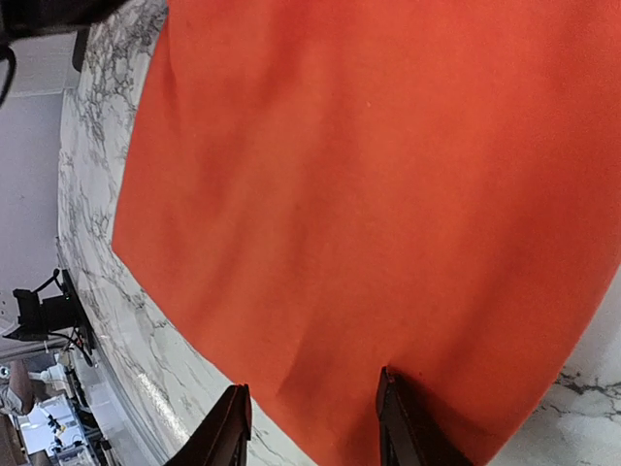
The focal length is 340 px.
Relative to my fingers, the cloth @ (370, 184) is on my right.
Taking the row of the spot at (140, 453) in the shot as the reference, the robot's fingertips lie above it.
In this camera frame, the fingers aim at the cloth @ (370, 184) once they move up.
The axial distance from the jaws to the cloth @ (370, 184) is 3 cm.
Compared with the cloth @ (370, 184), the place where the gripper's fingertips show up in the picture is lower.
